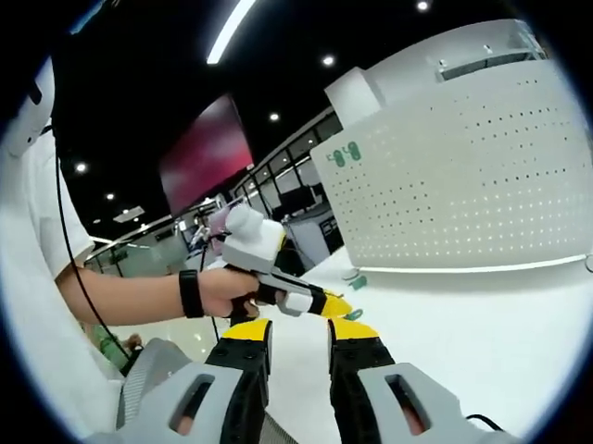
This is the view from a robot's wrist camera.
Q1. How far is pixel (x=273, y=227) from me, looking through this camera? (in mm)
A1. Close to 232 mm.

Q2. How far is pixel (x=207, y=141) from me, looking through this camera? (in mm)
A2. Close to 674 mm.

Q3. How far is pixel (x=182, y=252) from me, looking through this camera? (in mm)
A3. Close to 4840 mm.

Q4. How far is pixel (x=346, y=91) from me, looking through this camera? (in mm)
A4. Close to 2301 mm.

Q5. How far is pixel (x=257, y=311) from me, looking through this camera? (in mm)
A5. Close to 242 mm.

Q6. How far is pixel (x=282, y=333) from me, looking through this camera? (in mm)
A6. Close to 390 mm.

